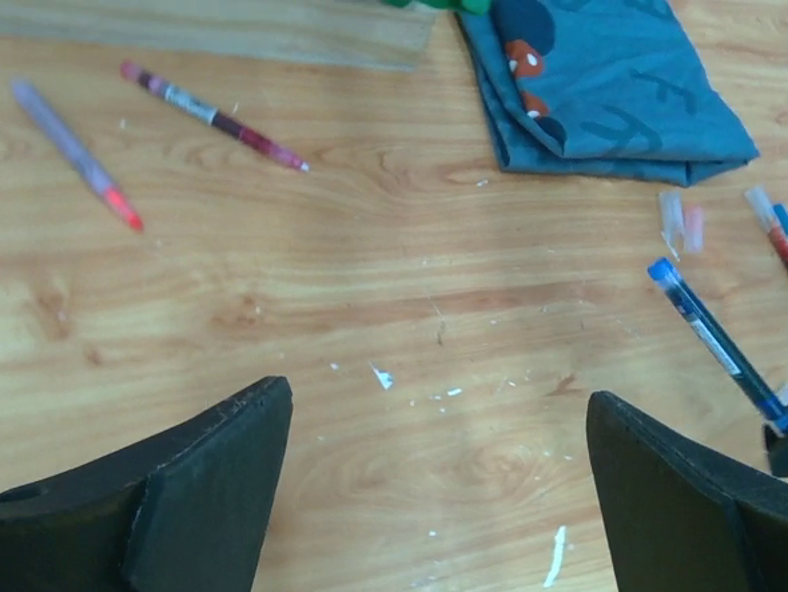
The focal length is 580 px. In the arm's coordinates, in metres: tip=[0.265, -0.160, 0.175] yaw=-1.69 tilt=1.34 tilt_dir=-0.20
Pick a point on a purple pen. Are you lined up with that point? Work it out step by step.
Purple pen: pixel (31, 100)
Spot straight below the gripper: (334, 496)
Error right in the picture ≈ -0.185 m
Error up in the picture ≈ 0.187 m
Picture right, in the arm's axes = (cos(yaw), sin(yaw)) = (cos(-1.69), sin(-1.69)) = (-0.119, -0.993)
Picture up, in the arm's axes = (-sin(yaw), cos(yaw)) = (0.993, -0.119)
Move = error right × picture right + error up × picture up = -0.185 × (-0.119, -0.993) + 0.187 × (0.993, -0.119) = (0.208, 0.161) m
New position = tip + move = (0.265, -0.160) + (0.208, 0.161) = (0.473, 0.001) m
Distance to move = √(0.208² + 0.161²) = 0.263 m
Lined up (within 0.02 m)? 0.263 ≥ 0.02, so no
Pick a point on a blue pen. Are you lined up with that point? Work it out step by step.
Blue pen: pixel (749, 374)
Spot straight below the gripper: (334, 496)
Error right in the picture ≈ 0.147 m
Error up in the picture ≈ 0.040 m
Picture right, in the arm's axes = (cos(yaw), sin(yaw)) = (cos(-1.69), sin(-1.69)) = (-0.119, -0.993)
Picture up, in the arm's axes = (-sin(yaw), cos(yaw)) = (0.993, -0.119)
Move = error right × picture right + error up × picture up = 0.147 × (-0.119, -0.993) + 0.040 × (0.993, -0.119) = (0.022, -0.151) m
New position = tip + move = (0.265, -0.160) + (0.022, -0.151) = (0.287, -0.311) m
Distance to move = √(0.022² + (-0.151)²) = 0.153 m
Lined up (within 0.02 m)? 0.153 ≥ 0.02, so no
